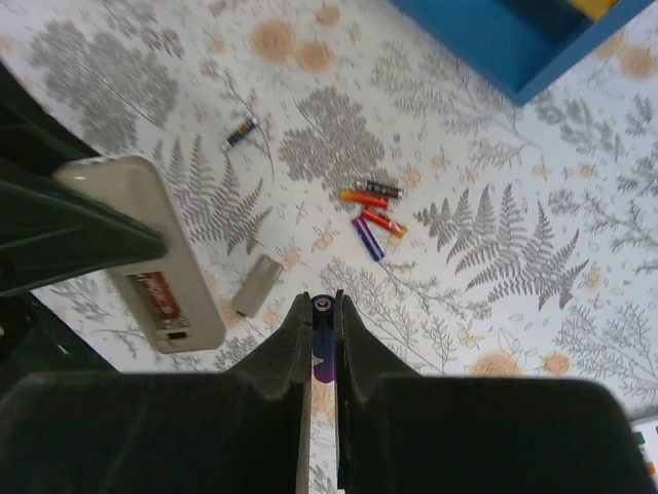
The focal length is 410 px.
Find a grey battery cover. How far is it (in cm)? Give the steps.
Location: (255, 286)
Edges: (239, 314), (273, 260)
Size in pixels = sqrt((273 - 239)^2 + (314 - 260)^2) = 64 px
Physical size ≈ 5.8 cm
Distance = focal length * physical size / size in pixels = 410 * 5.8 / 64 = 37.2 cm
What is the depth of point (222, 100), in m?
0.37
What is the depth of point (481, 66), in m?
0.34
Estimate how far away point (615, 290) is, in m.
0.35
